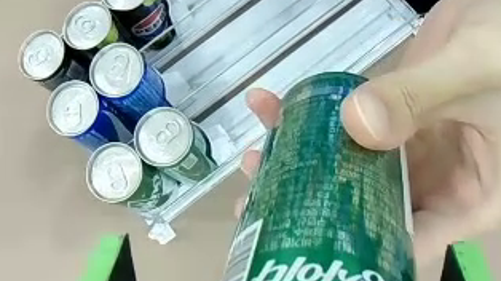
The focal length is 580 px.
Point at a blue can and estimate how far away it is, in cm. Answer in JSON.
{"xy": [125, 79], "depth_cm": 50.3}
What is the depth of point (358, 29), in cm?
64.1
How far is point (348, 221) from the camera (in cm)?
13.5
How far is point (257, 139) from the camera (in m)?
0.614
